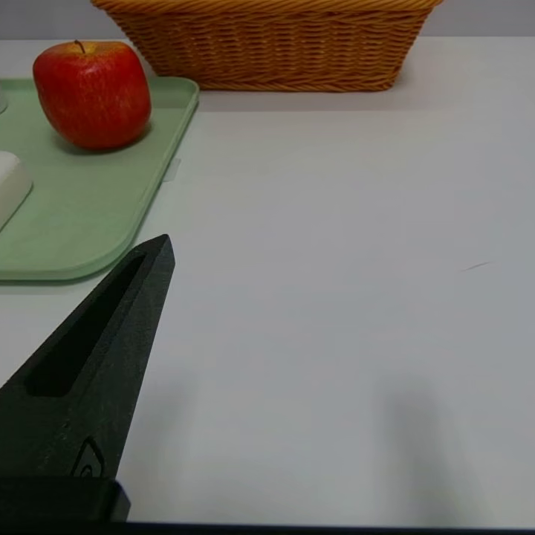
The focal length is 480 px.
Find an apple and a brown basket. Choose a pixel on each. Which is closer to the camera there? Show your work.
Apple: at (91, 86), depth ≈ 32.6 cm
Brown basket: at (253, 45), depth ≈ 41.2 cm
Compare the depths: 32.6 < 41.2
Closer to the camera: apple
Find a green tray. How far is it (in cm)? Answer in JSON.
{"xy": [68, 232], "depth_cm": 29.4}
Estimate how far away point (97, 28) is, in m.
0.575
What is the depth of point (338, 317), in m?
0.242
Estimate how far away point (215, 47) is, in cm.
41.7
